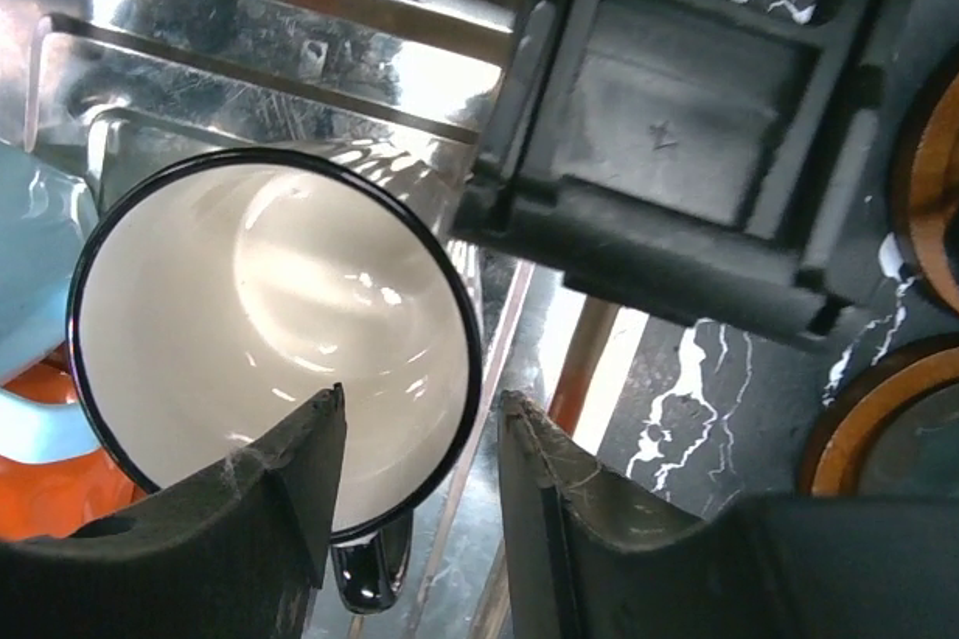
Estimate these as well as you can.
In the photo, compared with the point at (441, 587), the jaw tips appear higher.
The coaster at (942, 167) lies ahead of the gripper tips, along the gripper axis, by 82 millimeters.
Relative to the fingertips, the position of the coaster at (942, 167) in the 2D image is higher.
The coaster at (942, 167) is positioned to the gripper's right.
